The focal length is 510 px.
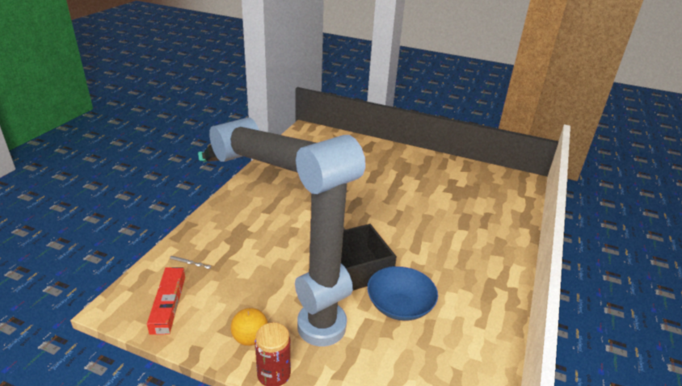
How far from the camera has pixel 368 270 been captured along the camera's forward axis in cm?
128.2

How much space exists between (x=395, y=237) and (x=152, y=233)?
1670 millimetres

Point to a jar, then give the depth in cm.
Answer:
(273, 354), 99.3 cm

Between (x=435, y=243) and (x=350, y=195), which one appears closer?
(x=435, y=243)

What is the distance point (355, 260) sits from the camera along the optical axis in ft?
4.56

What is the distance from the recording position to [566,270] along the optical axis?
260.1 centimetres

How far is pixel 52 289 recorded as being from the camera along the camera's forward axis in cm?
232.4

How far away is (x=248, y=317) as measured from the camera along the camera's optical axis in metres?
1.11

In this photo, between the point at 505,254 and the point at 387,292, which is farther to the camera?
the point at 505,254

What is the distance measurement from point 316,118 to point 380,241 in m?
0.85

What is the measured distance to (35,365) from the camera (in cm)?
198.8

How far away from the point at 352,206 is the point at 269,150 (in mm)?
608

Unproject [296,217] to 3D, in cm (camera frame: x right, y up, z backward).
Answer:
(-13.4, -7.5, -154.5)

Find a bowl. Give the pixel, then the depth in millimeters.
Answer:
(402, 293), 1293 millimeters

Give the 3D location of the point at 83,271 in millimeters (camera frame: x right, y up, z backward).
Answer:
(-1232, -377, -2428)

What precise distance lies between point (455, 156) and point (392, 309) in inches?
33.20

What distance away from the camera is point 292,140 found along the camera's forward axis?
1.01m

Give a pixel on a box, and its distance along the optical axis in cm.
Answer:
[166, 301], 118.9 cm

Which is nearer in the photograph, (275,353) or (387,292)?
(275,353)

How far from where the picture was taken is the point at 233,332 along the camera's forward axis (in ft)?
3.64
